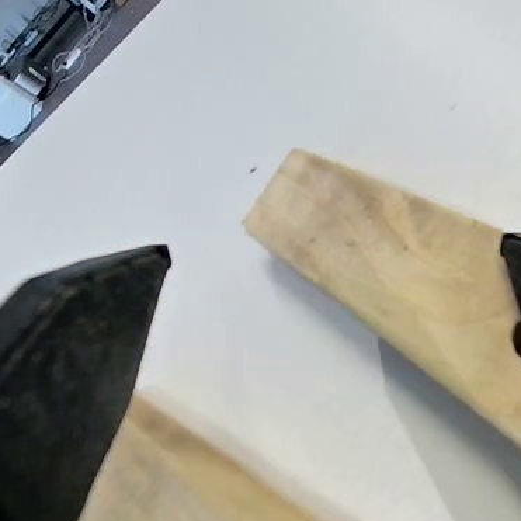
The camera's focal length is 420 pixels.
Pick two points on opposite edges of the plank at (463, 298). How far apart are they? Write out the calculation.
Real size ≈ 3.2 cm
Edge pixels: (414, 362), (499, 254)
Size in the image = √((499 - 414)² + (362 - 254)²) = 137 px
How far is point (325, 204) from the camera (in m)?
0.139
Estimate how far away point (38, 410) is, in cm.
5.6
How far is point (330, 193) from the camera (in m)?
0.141
